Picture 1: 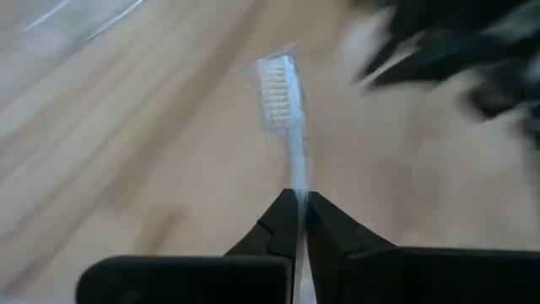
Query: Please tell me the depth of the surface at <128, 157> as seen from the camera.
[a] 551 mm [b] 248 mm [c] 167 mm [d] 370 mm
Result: [b]
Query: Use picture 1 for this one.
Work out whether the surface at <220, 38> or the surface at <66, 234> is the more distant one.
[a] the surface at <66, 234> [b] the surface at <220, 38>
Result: [b]
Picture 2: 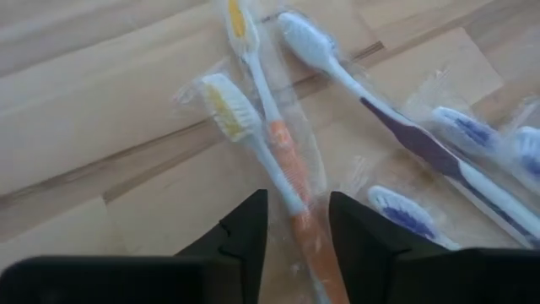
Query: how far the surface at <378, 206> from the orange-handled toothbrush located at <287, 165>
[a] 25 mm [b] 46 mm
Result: [b]
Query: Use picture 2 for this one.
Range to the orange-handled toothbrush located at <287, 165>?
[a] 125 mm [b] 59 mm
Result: [a]
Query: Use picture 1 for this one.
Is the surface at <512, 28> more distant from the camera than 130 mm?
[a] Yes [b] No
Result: [a]
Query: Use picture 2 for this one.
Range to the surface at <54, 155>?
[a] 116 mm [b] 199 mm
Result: [a]
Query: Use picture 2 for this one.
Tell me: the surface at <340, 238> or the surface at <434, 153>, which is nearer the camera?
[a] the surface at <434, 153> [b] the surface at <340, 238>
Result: [b]
